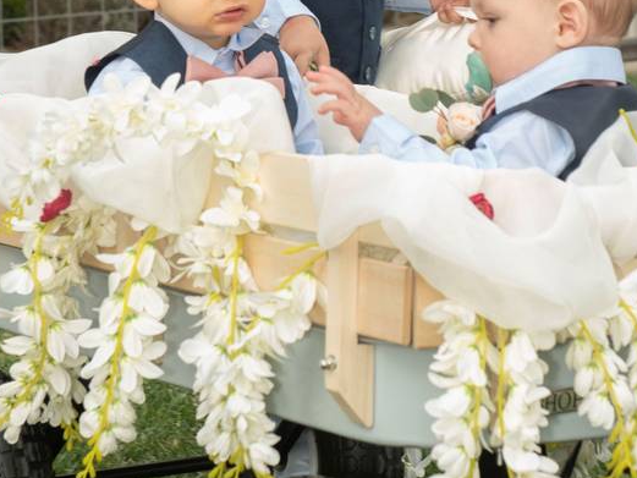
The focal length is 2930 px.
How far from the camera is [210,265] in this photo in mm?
3516

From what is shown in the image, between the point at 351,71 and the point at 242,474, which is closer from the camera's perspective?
the point at 242,474

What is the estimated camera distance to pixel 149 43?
4.43 meters

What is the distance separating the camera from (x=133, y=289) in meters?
3.57

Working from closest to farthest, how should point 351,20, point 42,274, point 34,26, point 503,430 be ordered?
1. point 503,430
2. point 42,274
3. point 351,20
4. point 34,26

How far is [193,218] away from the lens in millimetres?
3560

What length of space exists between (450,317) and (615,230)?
24 centimetres

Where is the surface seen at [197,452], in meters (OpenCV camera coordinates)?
(-0.23, 0.40, 5.51)

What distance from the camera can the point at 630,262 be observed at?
11.0ft

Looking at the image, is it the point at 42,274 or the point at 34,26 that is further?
the point at 34,26

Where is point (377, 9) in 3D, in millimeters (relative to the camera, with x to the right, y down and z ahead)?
(118, -463, 5897)

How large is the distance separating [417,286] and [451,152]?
0.78 meters

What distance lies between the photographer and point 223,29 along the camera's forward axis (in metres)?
4.41

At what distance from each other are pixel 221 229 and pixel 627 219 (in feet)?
1.70

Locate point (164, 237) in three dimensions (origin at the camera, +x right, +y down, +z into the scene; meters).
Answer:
(-0.20, 0.00, 3.75)

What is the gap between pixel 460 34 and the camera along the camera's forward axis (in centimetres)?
533

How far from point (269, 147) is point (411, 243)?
21.5 inches

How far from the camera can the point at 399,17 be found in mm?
14284

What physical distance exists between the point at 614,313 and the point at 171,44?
1382 mm

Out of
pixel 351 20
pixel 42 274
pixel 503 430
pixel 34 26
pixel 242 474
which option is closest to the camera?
pixel 503 430

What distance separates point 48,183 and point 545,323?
0.83m

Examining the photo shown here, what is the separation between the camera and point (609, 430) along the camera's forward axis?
3.30 metres

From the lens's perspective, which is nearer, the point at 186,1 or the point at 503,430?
the point at 503,430
